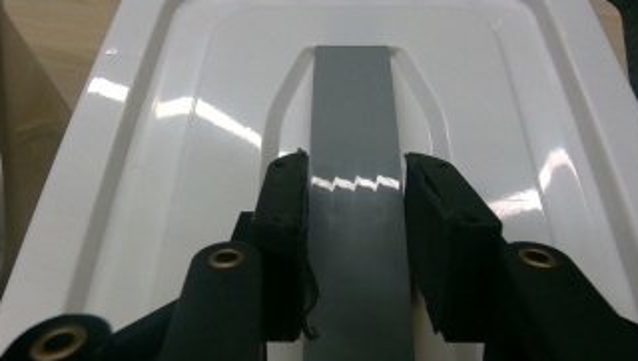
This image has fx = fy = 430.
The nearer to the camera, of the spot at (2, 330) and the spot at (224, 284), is the spot at (224, 284).
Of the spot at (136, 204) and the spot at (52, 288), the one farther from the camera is the spot at (136, 204).
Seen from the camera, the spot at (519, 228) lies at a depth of 12.9cm.
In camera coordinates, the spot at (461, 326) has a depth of 7.8cm.
